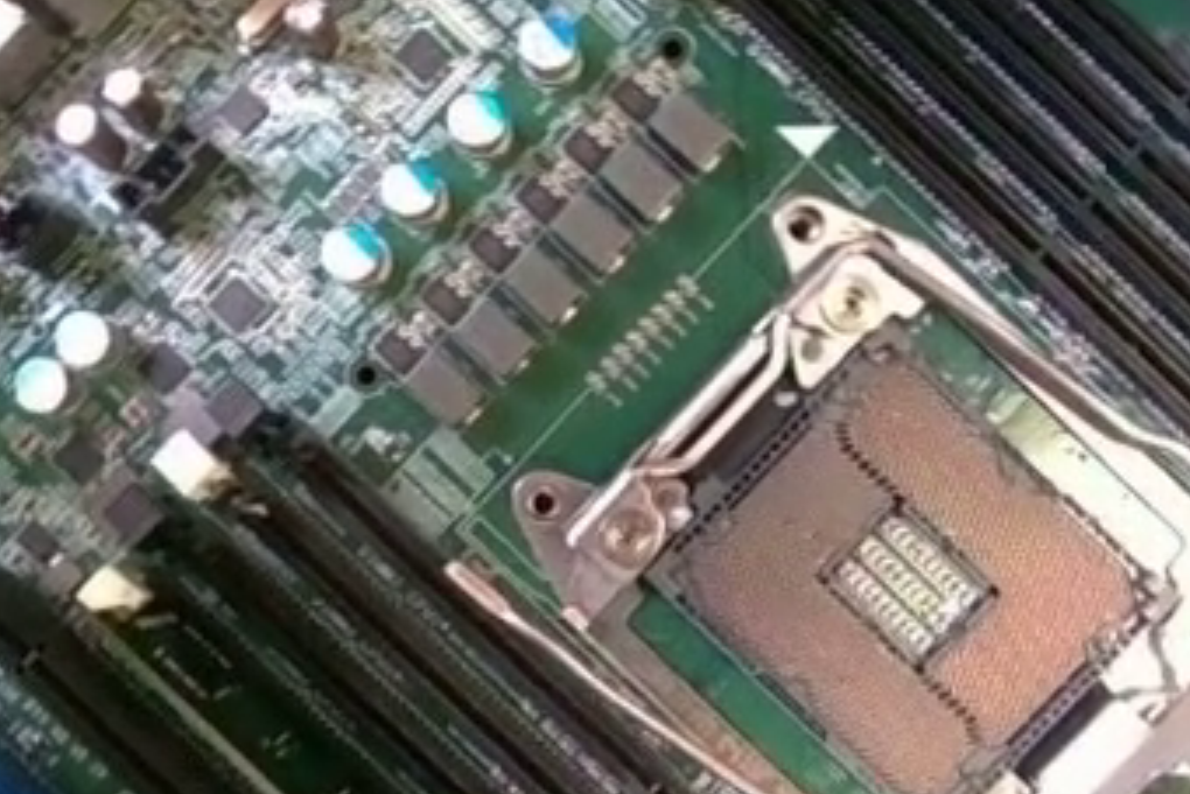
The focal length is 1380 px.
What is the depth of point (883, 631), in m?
0.201
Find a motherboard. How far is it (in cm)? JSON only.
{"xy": [659, 334], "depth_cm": 20.4}
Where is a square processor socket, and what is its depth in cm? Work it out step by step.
Position in the image: (883, 564)
Endpoints: (766, 453), (1053, 715)
Apparent size = sqrt((1053 - 766)^2 + (715 - 453)^2) = 389 px
Physical size ≈ 5.7 cm
Distance from the camera = focal length * physical size / apparent size = 1380 * 5.7 / 389 = 20.2 cm
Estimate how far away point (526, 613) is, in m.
0.205
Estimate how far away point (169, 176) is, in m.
0.199
